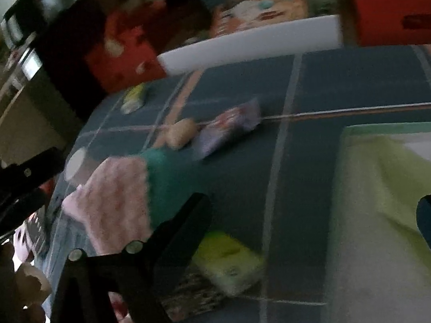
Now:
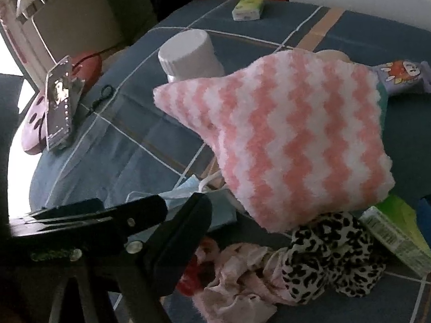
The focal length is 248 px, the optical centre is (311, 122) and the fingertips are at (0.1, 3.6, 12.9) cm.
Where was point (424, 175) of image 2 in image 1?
[253, 212]
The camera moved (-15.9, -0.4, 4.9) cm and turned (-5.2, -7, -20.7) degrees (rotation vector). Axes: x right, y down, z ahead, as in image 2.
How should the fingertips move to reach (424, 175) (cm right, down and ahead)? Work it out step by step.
Match in image 1: (253, 212)
Lens distortion: too large to triangulate
Depth by eye ≈ 20.7 cm
Right of the camera ≈ 10.4 cm
Down from the camera ≈ 4.8 cm
Offset = (right, down, depth) − fingertips = (10.4, 4.8, 20.7) − (0.1, 3.6, 12.9) = (10.3, 1.2, 7.8) cm
Would the fingertips close on that exact spot? no
